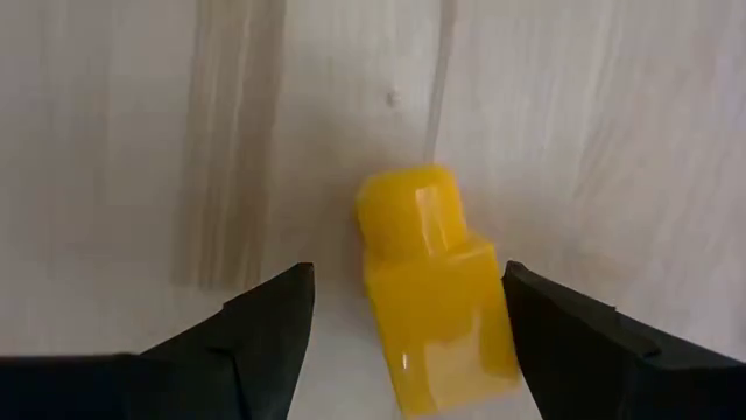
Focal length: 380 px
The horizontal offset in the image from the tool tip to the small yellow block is 0.3 cm right.
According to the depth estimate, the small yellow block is 8.8 cm from the camera.
